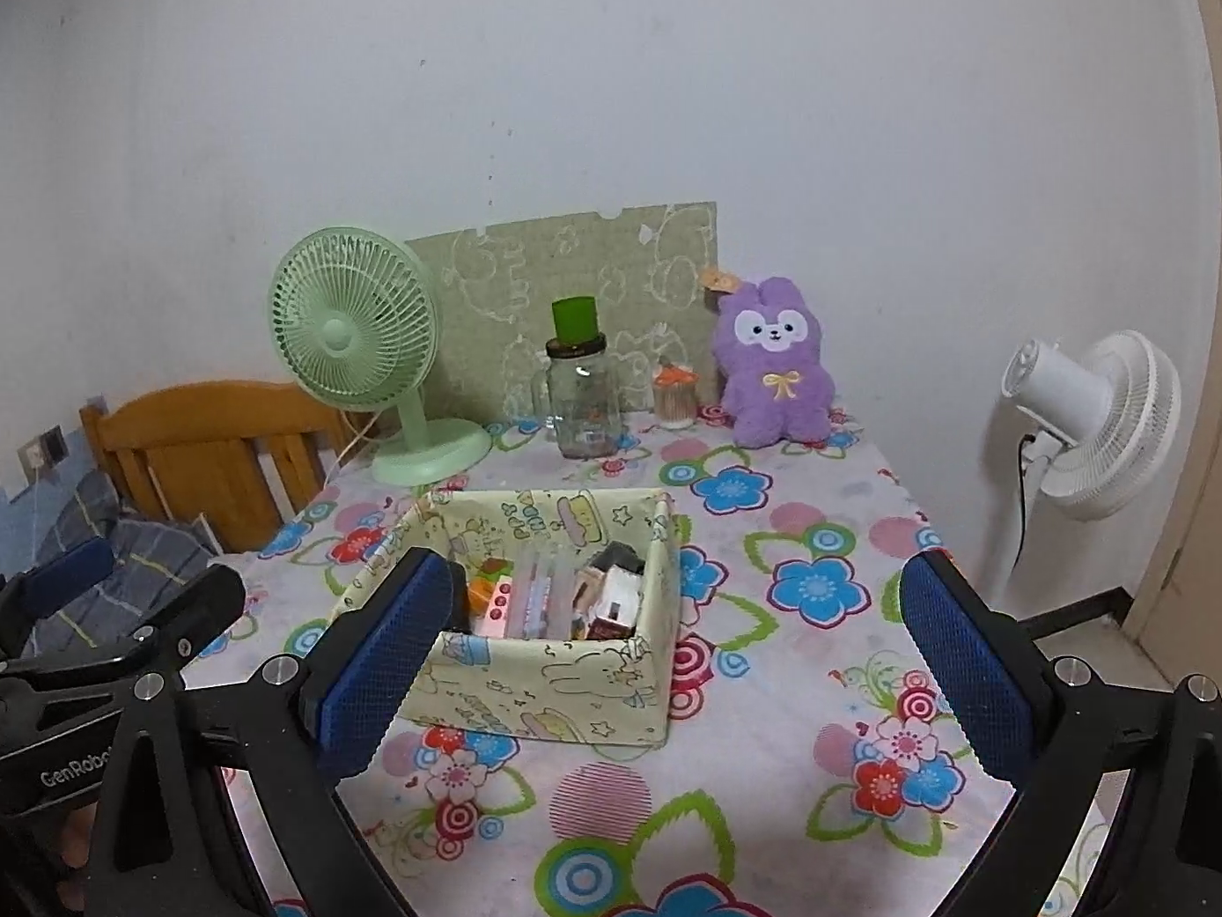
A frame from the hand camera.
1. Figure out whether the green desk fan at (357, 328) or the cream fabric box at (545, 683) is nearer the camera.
cream fabric box
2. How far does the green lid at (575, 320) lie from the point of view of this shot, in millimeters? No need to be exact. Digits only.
598
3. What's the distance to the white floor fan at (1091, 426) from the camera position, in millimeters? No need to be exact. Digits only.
585
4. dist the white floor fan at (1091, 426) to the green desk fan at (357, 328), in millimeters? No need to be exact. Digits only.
912
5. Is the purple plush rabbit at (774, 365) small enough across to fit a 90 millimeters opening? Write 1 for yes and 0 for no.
0
